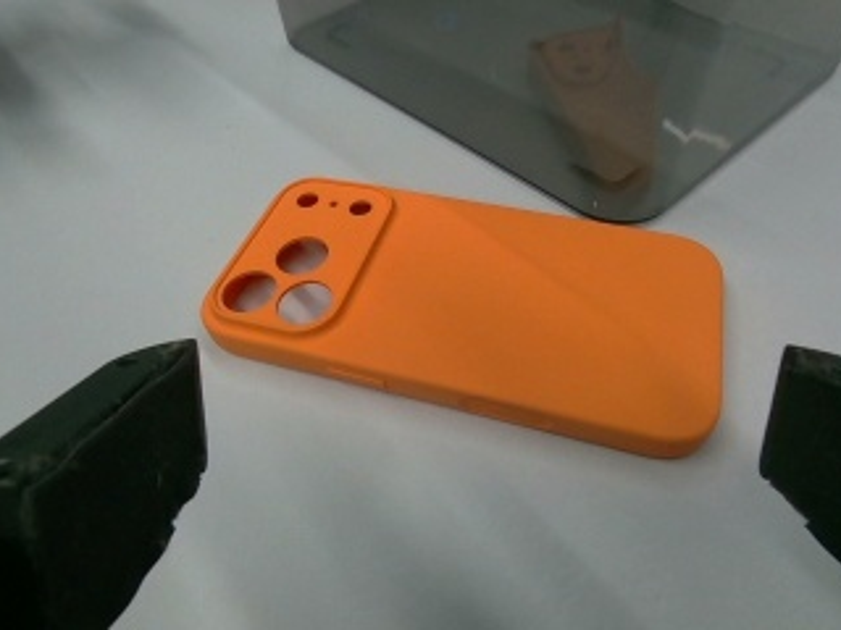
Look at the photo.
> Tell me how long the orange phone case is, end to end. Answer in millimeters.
Approx. 147 millimetres
